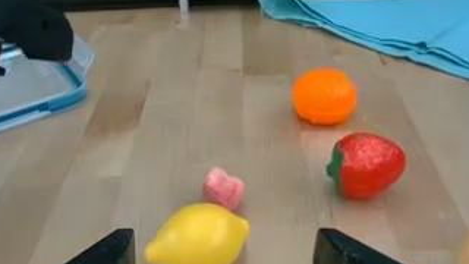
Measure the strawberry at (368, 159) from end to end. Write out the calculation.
Real span ≈ 4.6 cm
Opposite edges: (337, 191), (388, 140)
Apparent span = √((388 − 337)² + (191 − 140)²) = 72 px
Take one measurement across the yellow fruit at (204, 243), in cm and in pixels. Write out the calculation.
Real span ≈ 4.5 cm
Opposite edges: (164, 224), (235, 259)
Apparent span = √((235 − 164)² + (259 − 224)²) = 79 px
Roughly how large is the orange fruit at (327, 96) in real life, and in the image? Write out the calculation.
Real span ≈ 5.1 cm
Opposite edges: (292, 96), (355, 96)
Apparent span = 355 − 292 = 63 px
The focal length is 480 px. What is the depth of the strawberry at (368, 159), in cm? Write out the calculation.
Depth = focal length × real span / apparent span = 480 × 4.6 / 72 = 30.7 cm
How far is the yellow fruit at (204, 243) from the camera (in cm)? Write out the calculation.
Depth = focal length × real span / apparent span = 480 × 4.5 / 79 = 27.3 cm
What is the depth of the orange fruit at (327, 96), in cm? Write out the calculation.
Depth = focal length × real span / apparent span = 480 × 5.1 / 63 = 38.9 cm
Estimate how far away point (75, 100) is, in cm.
45.9
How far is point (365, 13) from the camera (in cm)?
55.4
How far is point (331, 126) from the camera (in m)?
0.400
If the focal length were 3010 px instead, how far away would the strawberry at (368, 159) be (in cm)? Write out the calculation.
Depth = focal length × real span / apparent span = 3010 × 4.6 / 72 = 192.3 cm
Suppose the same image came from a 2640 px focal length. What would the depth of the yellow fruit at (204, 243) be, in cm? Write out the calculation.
Depth = focal length × real span / apparent span = 2640 × 4.5 / 79 = 150.4 cm
